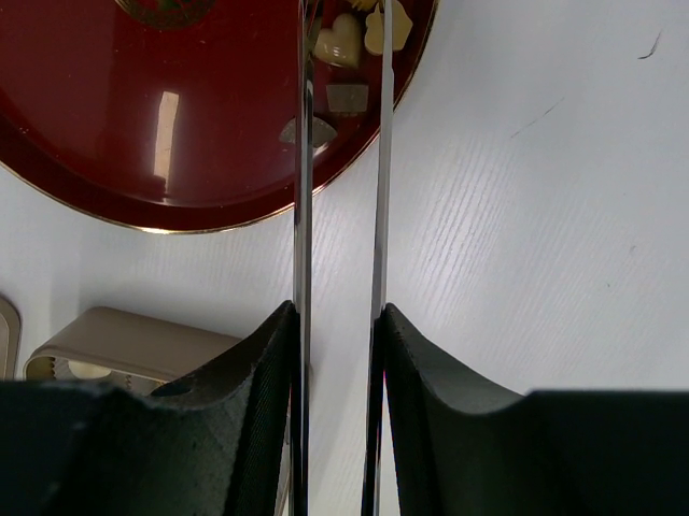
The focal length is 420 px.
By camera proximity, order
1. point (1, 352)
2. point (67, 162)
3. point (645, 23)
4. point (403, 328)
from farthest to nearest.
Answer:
1. point (1, 352)
2. point (67, 162)
3. point (645, 23)
4. point (403, 328)

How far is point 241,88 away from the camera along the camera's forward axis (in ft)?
0.811

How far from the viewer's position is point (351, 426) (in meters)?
0.344

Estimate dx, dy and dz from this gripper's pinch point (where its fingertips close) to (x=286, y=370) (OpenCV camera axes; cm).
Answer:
(-1.2, 1.0, -4.5)

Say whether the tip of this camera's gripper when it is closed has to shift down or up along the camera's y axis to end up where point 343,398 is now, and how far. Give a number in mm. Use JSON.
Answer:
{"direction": "down", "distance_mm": 94}

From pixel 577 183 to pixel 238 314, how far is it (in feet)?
0.805

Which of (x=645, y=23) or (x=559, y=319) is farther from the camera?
(x=559, y=319)

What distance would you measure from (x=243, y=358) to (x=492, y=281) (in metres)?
0.233

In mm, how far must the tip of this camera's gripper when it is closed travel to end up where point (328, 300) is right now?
153

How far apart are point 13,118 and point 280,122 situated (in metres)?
0.168

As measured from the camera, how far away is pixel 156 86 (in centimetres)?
24.9

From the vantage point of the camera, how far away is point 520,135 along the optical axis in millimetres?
253

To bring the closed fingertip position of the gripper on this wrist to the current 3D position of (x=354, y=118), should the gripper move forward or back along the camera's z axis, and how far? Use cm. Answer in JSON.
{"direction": "forward", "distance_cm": 9.7}

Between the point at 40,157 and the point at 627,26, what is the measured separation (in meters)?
0.354

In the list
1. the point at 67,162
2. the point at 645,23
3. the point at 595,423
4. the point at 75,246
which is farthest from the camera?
the point at 75,246

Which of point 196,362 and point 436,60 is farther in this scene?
point 196,362

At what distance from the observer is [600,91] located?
0.794 ft

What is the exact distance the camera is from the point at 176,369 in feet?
0.891

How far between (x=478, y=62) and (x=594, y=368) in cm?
23.5

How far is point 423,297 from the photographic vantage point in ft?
0.974

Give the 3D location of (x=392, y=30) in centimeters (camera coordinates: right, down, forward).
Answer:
(2.4, -11.8, 21.8)

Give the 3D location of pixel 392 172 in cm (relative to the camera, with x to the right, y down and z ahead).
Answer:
(2.9, -5.3, 26.5)

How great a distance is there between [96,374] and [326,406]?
0.177m

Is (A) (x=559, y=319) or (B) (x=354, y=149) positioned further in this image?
(A) (x=559, y=319)

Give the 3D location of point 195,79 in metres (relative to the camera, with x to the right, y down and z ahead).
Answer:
(-0.089, -0.105, 0.247)

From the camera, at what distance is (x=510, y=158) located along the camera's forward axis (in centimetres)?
25.9

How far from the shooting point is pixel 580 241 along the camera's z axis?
276mm
